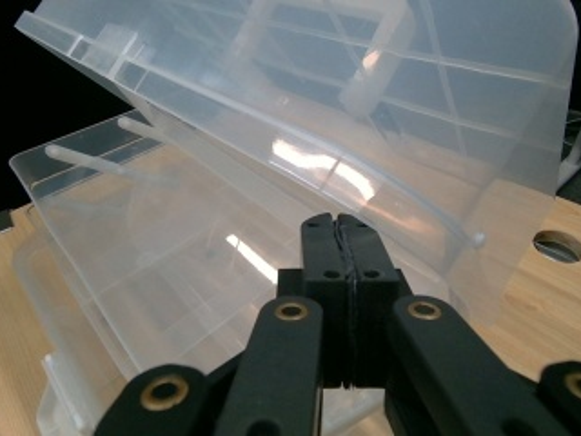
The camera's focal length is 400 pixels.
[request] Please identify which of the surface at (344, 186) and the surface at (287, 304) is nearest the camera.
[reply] the surface at (287, 304)
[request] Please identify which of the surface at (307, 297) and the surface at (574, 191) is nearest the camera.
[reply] the surface at (307, 297)
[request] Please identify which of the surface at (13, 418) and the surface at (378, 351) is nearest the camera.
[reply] the surface at (378, 351)
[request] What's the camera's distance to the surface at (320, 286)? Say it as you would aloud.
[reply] eight centimetres
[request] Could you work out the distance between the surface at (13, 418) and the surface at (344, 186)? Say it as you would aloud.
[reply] thirty-six centimetres
